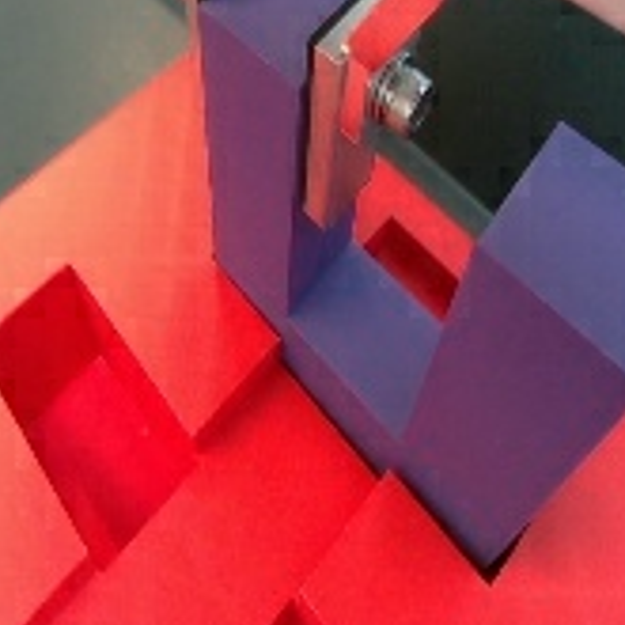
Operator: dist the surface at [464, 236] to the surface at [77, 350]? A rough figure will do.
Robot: 14cm
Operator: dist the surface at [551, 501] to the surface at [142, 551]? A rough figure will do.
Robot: 11cm
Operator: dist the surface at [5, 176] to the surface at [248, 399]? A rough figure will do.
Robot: 16cm
